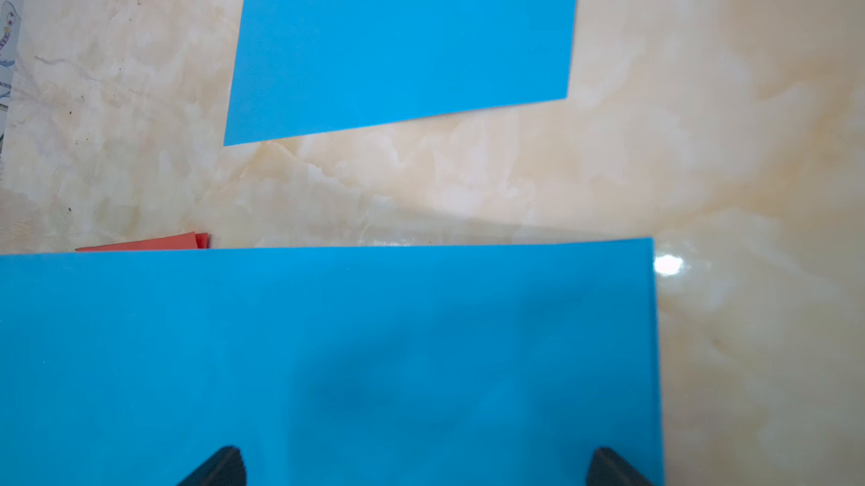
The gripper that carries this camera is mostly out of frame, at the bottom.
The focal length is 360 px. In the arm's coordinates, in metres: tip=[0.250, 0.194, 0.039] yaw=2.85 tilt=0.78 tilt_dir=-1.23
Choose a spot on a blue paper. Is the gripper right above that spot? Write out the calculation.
Blue paper: at (372, 43)
Where the gripper would land: (445, 459)
Offset right in the picture: about -0.040 m
Offset up in the picture: about 0.152 m
Picture right, in the arm's axes = (cos(yaw), sin(yaw)) = (cos(2.85), sin(2.85)) = (-0.958, 0.287)
Picture up, in the arm's axes = (-sin(yaw), cos(yaw)) = (-0.287, -0.958)
Move = offset right * picture right + offset up * picture up = -0.040 * (-0.958, 0.287) + 0.152 * (-0.287, -0.958) = (-0.005, -0.157) m
Target = tip + move = (0.250, 0.194) + (-0.005, -0.157) = (0.245, 0.037) m
Length of the move = sqrt((-0.005)^2 + (-0.157)^2) = 0.157 m
Lined up (within 0.02 m)? 0.157 >= 0.02, so no
